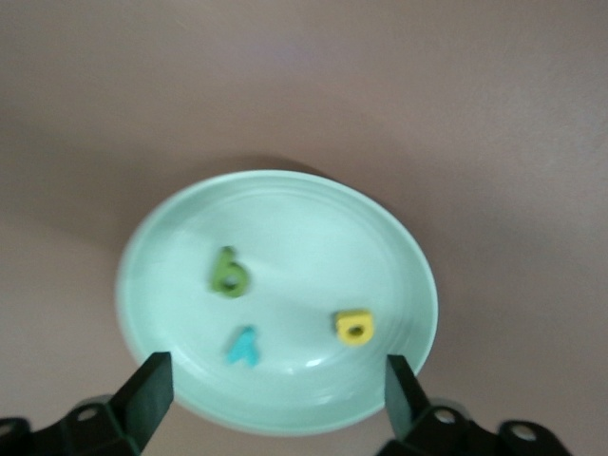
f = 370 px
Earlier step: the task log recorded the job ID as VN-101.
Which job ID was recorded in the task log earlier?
The job ID was VN-101.
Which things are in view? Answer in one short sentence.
A pale mint plate, three small letter-shaped pieces in green, blue and yellow, and two black gripper fingers are in view.
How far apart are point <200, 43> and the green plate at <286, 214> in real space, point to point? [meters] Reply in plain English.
About 0.104 meters.
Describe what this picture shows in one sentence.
A slightly blurry view from above shows a pale mint plate holding three small colourful letter-shaped pieces on a plain brownish surface, with black gripper fingers at the bottom edge.
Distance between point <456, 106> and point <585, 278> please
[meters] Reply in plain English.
It comes to 0.145 meters.
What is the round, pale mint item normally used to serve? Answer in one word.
Food
